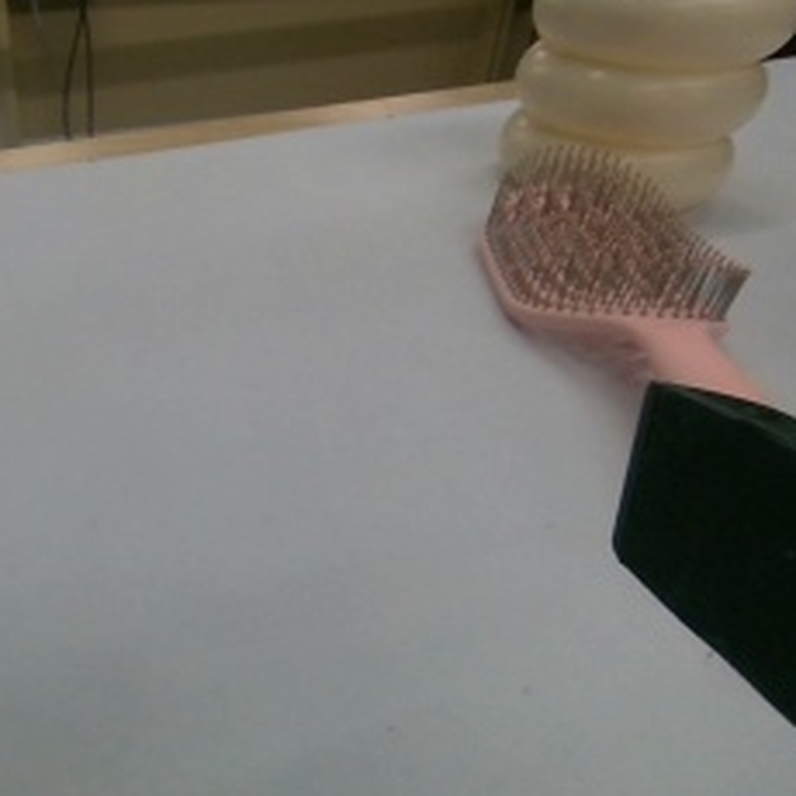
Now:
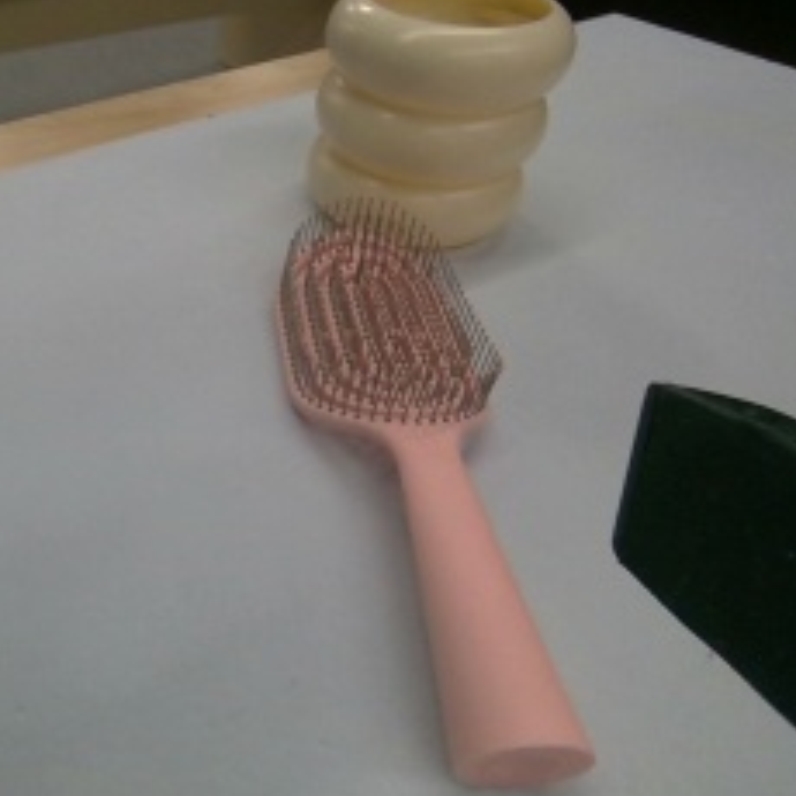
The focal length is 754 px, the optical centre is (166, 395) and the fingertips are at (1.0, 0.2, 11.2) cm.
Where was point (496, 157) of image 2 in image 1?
[712, 118]
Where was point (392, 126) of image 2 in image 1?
[603, 84]
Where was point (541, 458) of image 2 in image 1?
[789, 376]
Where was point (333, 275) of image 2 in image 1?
[543, 217]
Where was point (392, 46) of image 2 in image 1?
[609, 2]
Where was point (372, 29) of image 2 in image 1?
out of view
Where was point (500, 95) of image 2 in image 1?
[722, 48]
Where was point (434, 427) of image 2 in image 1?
[678, 321]
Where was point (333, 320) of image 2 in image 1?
[548, 248]
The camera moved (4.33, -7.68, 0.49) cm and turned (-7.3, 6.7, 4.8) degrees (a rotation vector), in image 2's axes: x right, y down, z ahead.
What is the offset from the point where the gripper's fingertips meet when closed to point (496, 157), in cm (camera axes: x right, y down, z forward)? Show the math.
Match in image 1: (712, 118)
Lens distortion: small
Without the rotation = (712, 118) rotated by (7.3, -6.7, -4.8) degrees = (587, -13)
Shift in y = -13 - 157 = -170 px
Pixels from centre = -13 - 395 = -408 px
Depth = (focal length * move down - pixels from centre * move ahead) / shift = (754 * (-7.68) - (-408) * 0.49) / (-170) = (-5790.72 - (-199.92)) / (-170) = -5590.8 / (-170) = 32.9 cm
Right of the camera ~ 14.5 cm
Down from the camera ~ -10.5 cm
From the fingertips = (right, down, depth) - fingertips = (14.5, -10.5, 32.9) - (1.0, 0.2, 11.2) = (13.5, -10.7, 21.7) cm
Would closing now pinch that exact spot? no
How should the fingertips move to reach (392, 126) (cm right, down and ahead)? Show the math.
Match in image 1: (603, 84)
Lens distortion: small
Without the rotation = (603, 84) rotated by (7.3, -6.7, -4.8) degrees = (485, -46)
Shift in y = -46 - 126 = -172 px
Pixels from centre = -46 - 395 = -441 px
Depth = (focal length * move down - pixels from centre * move ahead) / shift = (754 * (-7.68) - (-441) * 0.49) / (-172) = (-5790.72 - (-216.09)) / (-172) = -5574.63 / (-172) = 32.4 cm
Right of the camera = (x - centre x) * depth / focal length = (392 - 166) * 32.4 / 754 = 9.7 cm
Down from the camera = (y - centre y) * depth / focal length = (126 - 395) * 32.4 / 754 = -11.6 cm
From the fingertips = (right, down, depth) - fingertips = (9.7, -11.6, 32.4) - (1.0, 0.2, 11.2) = (8.7, -11.8, 21.2) cm
Would closing now pinch that exact spot? no
